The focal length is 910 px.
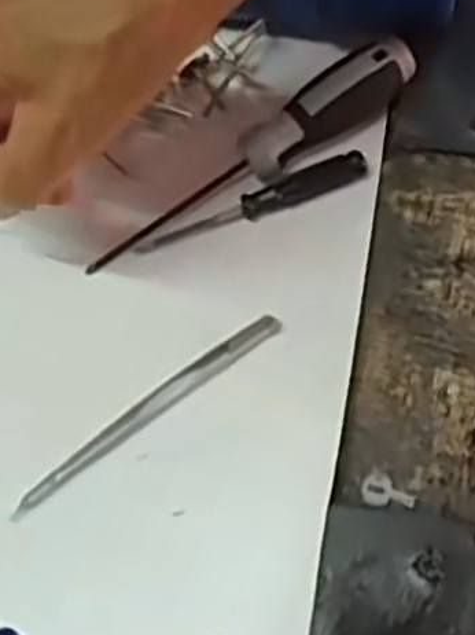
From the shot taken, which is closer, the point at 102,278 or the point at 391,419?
the point at 391,419

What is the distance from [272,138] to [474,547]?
16.1 cm

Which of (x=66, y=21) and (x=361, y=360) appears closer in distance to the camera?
(x=66, y=21)

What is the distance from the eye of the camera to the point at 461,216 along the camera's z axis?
34.1cm

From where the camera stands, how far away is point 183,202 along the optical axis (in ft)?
1.16

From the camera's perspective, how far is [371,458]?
1.007 feet

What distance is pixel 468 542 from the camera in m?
0.28

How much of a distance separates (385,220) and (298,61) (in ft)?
0.28

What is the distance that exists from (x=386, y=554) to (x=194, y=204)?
14.8 cm

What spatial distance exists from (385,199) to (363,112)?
0.116 feet

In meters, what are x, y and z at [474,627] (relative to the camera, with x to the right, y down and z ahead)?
(0.069, 0.090, 0.272)

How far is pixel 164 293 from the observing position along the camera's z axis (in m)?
0.34

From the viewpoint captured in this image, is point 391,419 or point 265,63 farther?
point 265,63

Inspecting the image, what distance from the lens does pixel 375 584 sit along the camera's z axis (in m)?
0.28

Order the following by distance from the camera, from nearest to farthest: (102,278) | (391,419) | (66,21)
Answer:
1. (66,21)
2. (391,419)
3. (102,278)

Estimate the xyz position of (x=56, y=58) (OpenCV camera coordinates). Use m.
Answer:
(-0.053, -0.076, 0.267)

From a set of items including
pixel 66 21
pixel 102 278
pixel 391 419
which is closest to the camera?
pixel 66 21

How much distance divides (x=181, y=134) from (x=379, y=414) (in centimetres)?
14.1

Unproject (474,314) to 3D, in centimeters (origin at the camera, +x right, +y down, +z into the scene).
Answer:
(8.5, -0.1, 32.4)

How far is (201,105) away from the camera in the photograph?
1.220 ft

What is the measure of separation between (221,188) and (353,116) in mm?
58

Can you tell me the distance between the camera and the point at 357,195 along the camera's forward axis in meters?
0.35

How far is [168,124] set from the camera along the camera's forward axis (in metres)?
0.37
